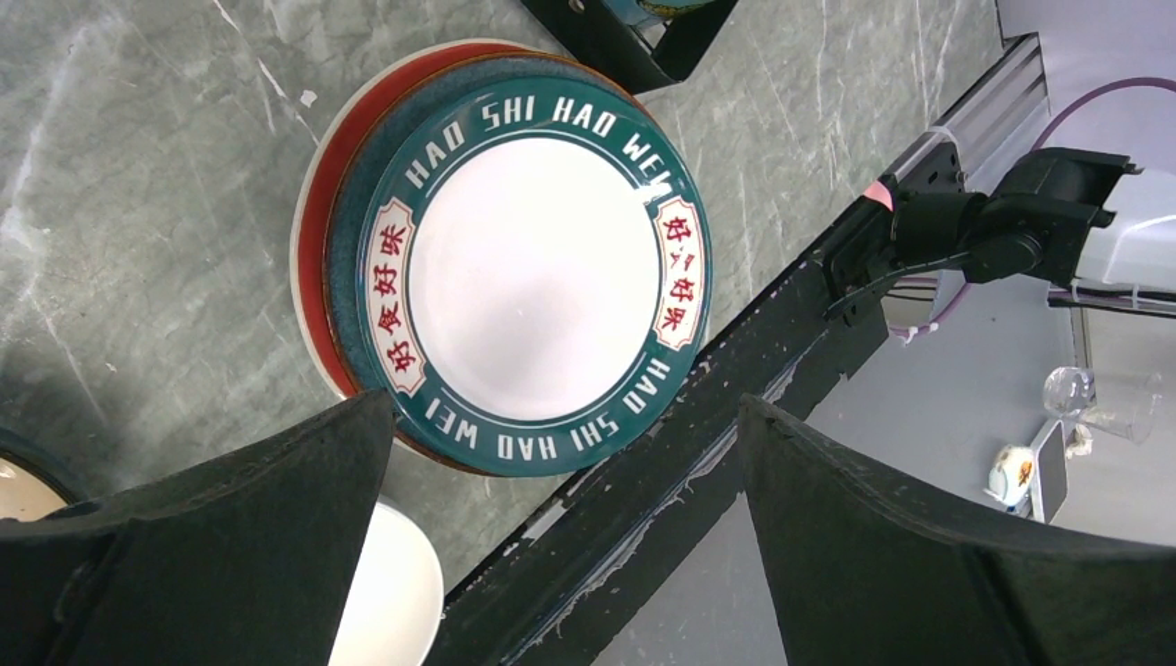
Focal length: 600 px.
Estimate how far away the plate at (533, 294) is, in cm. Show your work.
Real size ≈ 19.7 cm
Edges: (531, 77), (531, 475)
Size in pixels = 475 - 77 = 398 px
Depth = focal length · real size / size in pixels = 600 · 19.7 / 398 = 29.7 cm
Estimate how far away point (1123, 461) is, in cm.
82.7
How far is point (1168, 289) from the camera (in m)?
0.382
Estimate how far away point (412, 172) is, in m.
0.262
